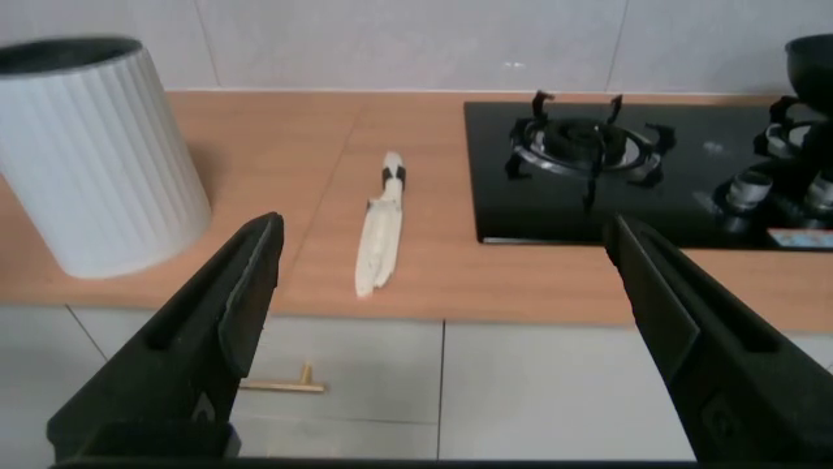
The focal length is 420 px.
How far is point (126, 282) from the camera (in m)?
0.41
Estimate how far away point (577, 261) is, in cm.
43.3
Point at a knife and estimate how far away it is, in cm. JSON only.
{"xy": [382, 224], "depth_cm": 46.3}
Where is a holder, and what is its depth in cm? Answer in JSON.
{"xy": [96, 149], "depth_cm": 34.8}
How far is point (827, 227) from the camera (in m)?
0.47
